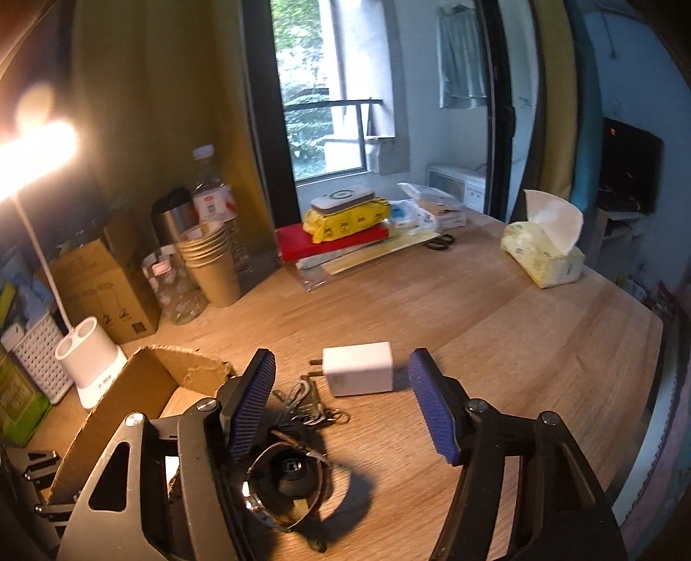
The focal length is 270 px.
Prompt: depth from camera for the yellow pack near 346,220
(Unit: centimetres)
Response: Approximately 40.1 cm

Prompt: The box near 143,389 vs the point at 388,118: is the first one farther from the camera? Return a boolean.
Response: False

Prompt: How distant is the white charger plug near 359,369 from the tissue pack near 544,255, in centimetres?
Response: Approximately 29.6 cm

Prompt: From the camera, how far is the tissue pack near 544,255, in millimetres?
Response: Approximately 285 mm

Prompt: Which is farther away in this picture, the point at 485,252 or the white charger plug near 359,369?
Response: The point at 485,252

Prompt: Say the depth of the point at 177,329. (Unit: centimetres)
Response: Approximately 33.1 cm

